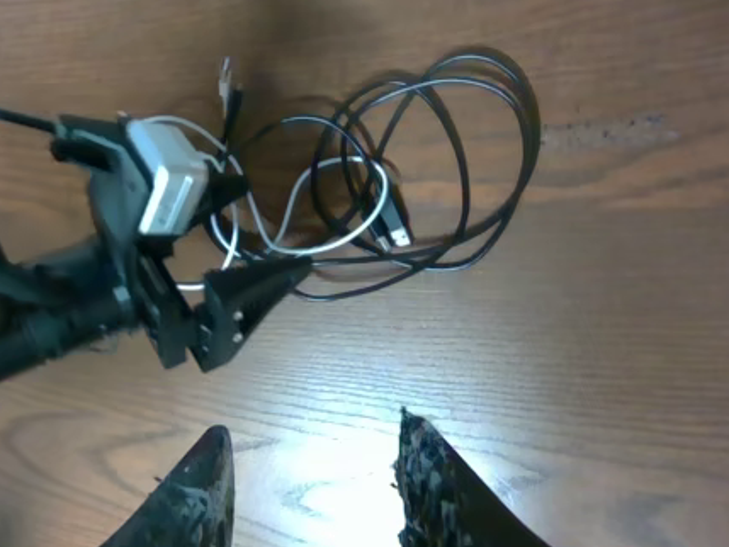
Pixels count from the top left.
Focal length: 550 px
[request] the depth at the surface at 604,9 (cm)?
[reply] 35.8cm
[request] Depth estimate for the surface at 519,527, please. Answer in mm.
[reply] 63mm
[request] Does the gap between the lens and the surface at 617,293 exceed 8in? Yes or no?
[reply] Yes
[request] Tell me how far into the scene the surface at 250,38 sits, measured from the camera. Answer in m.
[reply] 0.415m
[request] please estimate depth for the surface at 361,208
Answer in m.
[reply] 0.400m
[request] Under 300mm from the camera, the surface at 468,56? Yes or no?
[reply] No
